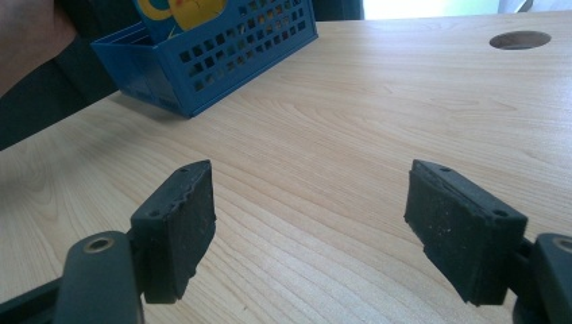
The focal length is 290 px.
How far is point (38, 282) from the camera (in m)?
0.209
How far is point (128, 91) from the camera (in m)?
0.480
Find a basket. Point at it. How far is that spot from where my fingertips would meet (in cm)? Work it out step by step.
Where the fingertips would meet: pixel (308, 178), depth: about 11.2 cm
Basket: pixel (223, 61), depth: about 36.9 cm
Forward = object depth - fingertip depth = 36.9 - 11.2 = 25.7 cm
Right of the fingertips: about -8.7 cm
Down from the fingertips: about -13.2 cm
Total distance = sqrt(forward^2 + right^2 + down^2) = sqrt(25.7^2 + (-8.7)^2 + (-13.2)^2) = 30.2 cm
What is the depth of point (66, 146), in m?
0.397
